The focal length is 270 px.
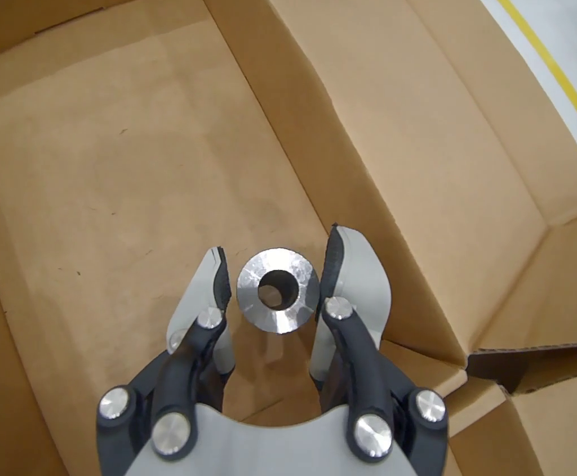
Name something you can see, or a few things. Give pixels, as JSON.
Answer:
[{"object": "short silver metal bushing", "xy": [279, 294]}]

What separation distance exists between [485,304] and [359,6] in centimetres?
20.7

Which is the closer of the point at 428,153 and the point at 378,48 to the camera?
the point at 428,153

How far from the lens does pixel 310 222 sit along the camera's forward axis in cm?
18.1

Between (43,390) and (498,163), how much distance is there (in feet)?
1.149

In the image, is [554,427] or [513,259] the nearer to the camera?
[554,427]

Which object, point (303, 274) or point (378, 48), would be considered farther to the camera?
point (378, 48)

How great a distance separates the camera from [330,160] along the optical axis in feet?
0.471

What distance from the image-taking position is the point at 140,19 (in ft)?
0.646

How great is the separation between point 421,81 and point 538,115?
0.478 ft

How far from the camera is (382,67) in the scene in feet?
0.532

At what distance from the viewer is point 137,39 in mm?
193

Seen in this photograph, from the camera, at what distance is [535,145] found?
234 millimetres

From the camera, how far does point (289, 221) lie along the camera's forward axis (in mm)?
180

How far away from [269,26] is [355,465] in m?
0.185

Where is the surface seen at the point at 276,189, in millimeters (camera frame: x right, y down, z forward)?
(-10, -32, 183)

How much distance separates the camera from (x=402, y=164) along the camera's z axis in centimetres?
13.2

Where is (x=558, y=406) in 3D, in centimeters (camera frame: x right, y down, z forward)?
(13.4, 8.3, 11.9)
